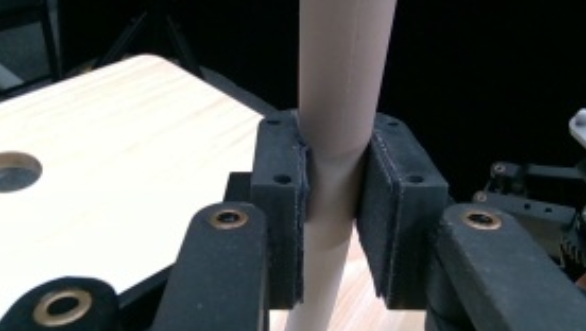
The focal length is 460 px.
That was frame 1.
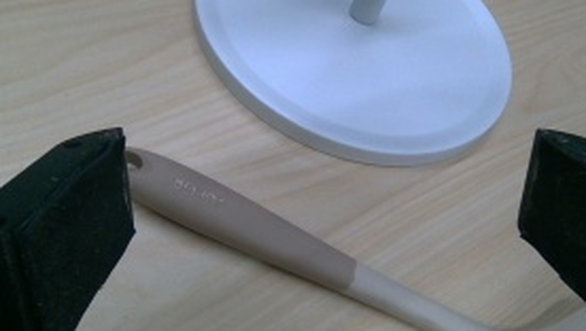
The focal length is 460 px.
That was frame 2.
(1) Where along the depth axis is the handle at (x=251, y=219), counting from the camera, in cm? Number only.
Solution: 19.2
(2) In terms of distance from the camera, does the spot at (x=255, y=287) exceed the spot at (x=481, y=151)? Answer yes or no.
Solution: No.
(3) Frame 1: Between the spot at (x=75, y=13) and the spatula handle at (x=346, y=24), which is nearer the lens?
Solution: spatula handle at (x=346, y=24)
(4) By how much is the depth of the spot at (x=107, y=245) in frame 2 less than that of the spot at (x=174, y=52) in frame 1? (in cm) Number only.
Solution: 136.5
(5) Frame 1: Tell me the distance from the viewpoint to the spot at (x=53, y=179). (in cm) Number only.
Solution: 38.3
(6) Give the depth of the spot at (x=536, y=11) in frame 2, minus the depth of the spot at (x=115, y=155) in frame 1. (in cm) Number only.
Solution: -6.1
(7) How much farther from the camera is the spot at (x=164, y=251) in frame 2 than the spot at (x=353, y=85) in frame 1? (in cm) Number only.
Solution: 10.5
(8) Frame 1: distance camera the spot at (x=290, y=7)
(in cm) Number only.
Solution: 126.0
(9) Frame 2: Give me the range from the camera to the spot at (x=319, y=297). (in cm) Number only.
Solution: 19.8
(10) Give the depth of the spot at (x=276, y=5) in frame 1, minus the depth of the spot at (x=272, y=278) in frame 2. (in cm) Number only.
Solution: 108.0
